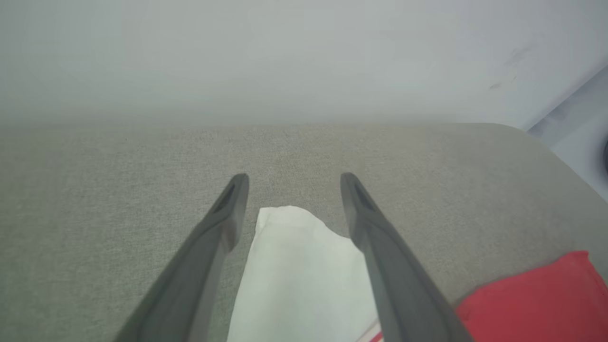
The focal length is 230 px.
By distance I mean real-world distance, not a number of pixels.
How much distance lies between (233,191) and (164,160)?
18.6 cm

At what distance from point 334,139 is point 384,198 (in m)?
0.106

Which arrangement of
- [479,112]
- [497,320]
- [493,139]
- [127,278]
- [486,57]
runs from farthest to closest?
1. [479,112]
2. [486,57]
3. [493,139]
4. [497,320]
5. [127,278]

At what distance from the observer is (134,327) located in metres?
0.048

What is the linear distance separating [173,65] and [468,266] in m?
0.449

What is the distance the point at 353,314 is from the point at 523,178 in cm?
37.8

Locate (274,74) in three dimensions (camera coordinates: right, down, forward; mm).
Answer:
(-48, -149, 402)

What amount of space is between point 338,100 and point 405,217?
0.306 m

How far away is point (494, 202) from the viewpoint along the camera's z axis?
0.994 ft

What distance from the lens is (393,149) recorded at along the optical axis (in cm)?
33.5

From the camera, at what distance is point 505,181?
34.4 cm

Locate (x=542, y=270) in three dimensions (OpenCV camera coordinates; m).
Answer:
(0.265, 0.121, 0.243)

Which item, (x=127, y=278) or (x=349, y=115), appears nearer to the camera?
(x=127, y=278)

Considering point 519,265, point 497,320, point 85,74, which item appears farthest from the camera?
point 85,74

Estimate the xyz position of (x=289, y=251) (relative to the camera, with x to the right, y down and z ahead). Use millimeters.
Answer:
(-10, 74, 192)

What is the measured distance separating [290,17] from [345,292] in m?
0.358

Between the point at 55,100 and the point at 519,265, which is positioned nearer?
the point at 519,265

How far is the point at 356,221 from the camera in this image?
83 mm

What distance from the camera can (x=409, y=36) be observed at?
1.392 feet

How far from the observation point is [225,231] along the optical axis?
0.078m

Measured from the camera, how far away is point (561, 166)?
0.437 metres

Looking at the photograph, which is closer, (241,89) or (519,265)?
(519,265)

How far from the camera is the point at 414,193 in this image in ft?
0.917
